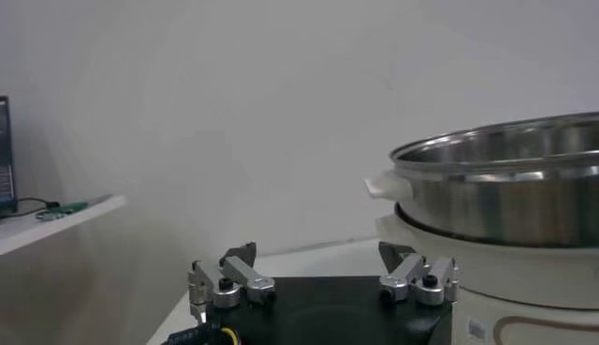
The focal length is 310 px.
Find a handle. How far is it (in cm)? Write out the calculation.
Location: (389, 187)
Edge pixels: (366, 185), (411, 185)
Apparent size = 411 - 366 = 45 px
Physical size ≈ 5.3 cm
Depth = focal length · physical size / apparent size = 310 · 5.3 / 45 = 36.5 cm
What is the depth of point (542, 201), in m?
0.24
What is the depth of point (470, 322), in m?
0.30
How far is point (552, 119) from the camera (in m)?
0.43
